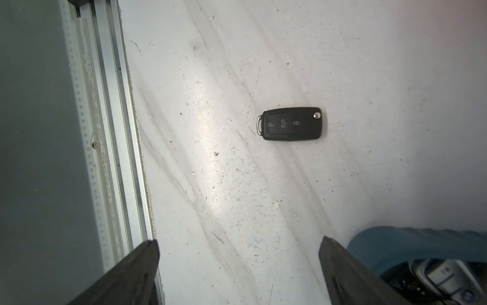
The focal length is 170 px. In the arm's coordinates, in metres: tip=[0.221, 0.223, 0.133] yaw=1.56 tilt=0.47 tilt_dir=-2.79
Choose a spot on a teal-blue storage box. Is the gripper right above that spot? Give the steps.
Teal-blue storage box: pixel (421, 237)
Spot straight below the gripper: (254, 193)
Error right in the image ≈ 0.148 m
Error up in the image ≈ -0.018 m
Image right, in the arm's axes = (cos(yaw), sin(yaw)) = (cos(1.56), sin(1.56)) = (0.011, 1.000)
Image up, in the arm's axes = (-sin(yaw), cos(yaw)) = (-1.000, 0.011)
Move = error right · image right + error up · image up = 0.148 · (0.011, 1.000) + (-0.018) · (-1.000, 0.011) = (0.020, 0.148) m
New position = tip + move = (0.221, 0.223) + (0.020, 0.148) = (0.241, 0.371) m
Length of the move = √(0.020² + 0.148²) = 0.149 m
Lined up (within 0.02 m)? 0.149 ≥ 0.02, so no
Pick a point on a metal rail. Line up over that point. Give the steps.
Metal rail: pixel (105, 132)
Spot straight below the gripper: (254, 193)
Error right in the image ≈ -0.234 m
Error up in the image ≈ 0.073 m
Image right, in the arm's axes = (cos(yaw), sin(yaw)) = (cos(1.56), sin(1.56)) = (0.011, 1.000)
Image up, in the arm's axes = (-sin(yaw), cos(yaw)) = (-1.000, 0.011)
Move = error right · image right + error up · image up = -0.234 · (0.011, 1.000) + 0.073 · (-1.000, 0.011) = (-0.076, -0.233) m
New position = tip + move = (0.221, 0.223) + (-0.076, -0.233) = (0.145, -0.010) m
Length of the move = √((-0.076)² + (-0.233)²) = 0.245 m
Lined up before moving (within 0.02 m)? 0.245 ≥ 0.02, so no
